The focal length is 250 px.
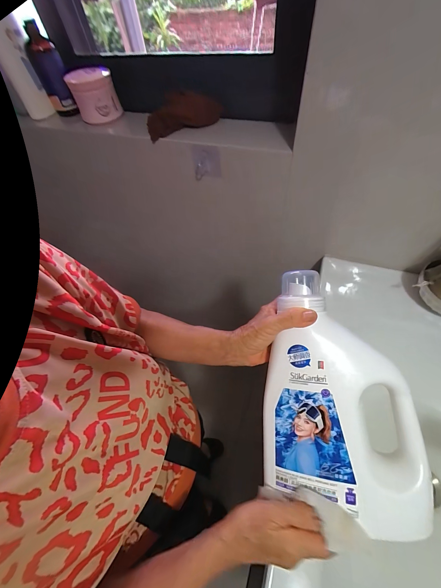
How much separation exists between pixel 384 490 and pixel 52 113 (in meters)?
1.009

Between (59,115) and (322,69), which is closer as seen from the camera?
(322,69)

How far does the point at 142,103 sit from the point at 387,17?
0.508 metres

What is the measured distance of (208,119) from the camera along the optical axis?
54.4 centimetres

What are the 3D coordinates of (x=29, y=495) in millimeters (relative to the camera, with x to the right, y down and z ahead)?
(-132, 140, 171)

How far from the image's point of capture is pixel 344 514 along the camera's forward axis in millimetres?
266

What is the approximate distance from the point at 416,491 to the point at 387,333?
0.327 metres

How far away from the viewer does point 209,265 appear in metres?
0.784

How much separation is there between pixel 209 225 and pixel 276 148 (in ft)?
0.881

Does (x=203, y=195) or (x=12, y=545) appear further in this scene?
(x=203, y=195)

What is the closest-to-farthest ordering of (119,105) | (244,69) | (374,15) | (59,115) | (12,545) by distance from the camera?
(12,545) < (374,15) < (244,69) < (119,105) < (59,115)

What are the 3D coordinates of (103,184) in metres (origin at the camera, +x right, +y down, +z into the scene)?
(-0.317, -0.297, 0.664)

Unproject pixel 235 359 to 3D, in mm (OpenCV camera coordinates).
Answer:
(20, 88, 329)

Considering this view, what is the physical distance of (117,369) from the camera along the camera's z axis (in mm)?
276

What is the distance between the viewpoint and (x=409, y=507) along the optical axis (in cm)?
25.8

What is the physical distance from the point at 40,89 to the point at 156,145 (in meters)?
0.362

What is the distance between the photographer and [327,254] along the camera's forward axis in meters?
0.622

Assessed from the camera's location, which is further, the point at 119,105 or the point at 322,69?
the point at 119,105

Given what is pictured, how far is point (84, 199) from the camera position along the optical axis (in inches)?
27.05

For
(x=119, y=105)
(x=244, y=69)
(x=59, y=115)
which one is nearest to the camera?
(x=244, y=69)

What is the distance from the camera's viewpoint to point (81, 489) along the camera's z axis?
0.206 meters

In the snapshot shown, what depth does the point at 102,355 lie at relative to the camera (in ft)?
0.836

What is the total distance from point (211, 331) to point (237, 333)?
43 millimetres
